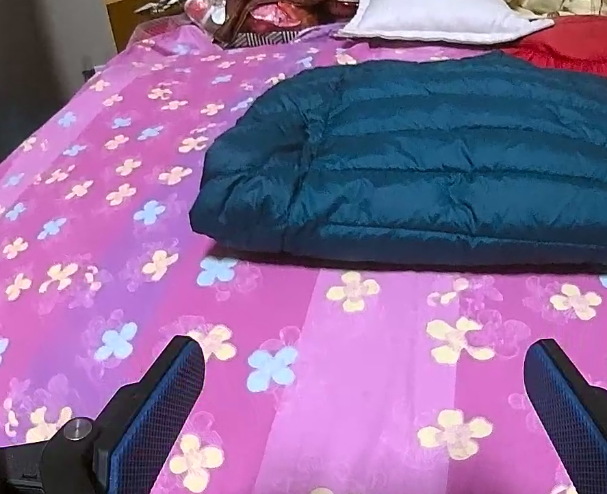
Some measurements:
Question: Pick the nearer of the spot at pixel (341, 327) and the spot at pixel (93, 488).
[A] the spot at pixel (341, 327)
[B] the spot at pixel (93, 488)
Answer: B

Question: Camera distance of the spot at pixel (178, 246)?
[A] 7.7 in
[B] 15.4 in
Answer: B

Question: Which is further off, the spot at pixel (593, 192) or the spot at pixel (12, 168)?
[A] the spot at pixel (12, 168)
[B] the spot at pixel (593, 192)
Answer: A

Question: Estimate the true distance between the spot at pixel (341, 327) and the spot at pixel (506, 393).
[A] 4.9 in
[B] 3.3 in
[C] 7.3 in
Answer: A

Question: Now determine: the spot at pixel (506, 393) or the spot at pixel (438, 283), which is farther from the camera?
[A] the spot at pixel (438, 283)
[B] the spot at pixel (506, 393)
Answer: A

